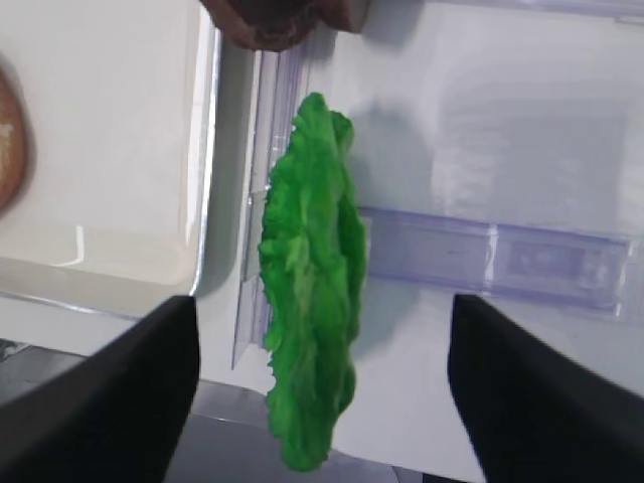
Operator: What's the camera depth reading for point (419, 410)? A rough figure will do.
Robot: Its depth is about 244 millimeters.
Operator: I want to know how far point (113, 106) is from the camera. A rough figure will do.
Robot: It's 240 millimeters away.
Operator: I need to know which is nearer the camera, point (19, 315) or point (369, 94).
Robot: Closer: point (369, 94)
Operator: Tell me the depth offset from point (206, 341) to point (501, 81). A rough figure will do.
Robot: My estimate is -41 millimeters.
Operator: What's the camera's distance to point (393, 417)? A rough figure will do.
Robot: It's 246 millimeters away.
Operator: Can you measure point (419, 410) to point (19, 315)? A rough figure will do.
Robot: Roughly 217 millimeters in a straight line.
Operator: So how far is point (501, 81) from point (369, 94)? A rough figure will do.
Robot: Around 57 millimeters.
